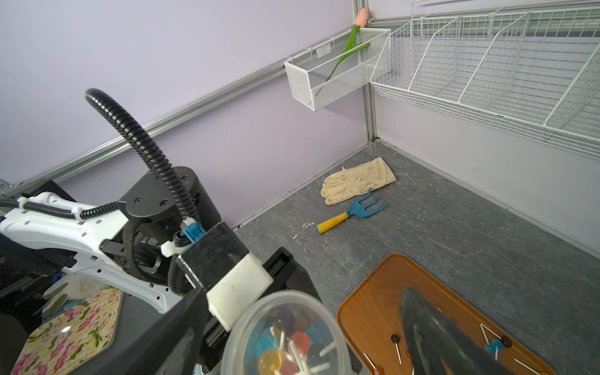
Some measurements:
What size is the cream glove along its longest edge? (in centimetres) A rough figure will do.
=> 25
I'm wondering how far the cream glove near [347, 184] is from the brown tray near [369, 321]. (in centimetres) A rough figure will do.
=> 39
